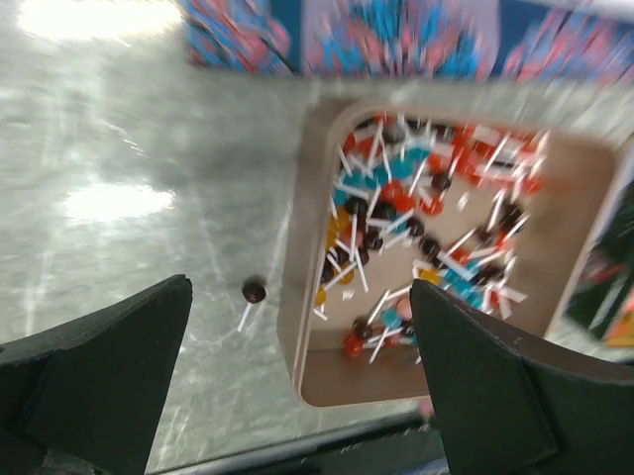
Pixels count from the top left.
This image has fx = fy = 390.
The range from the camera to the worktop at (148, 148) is 21cm.
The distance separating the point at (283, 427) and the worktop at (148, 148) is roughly 25cm.
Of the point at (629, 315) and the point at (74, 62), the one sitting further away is the point at (629, 315).
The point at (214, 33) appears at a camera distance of 19cm.
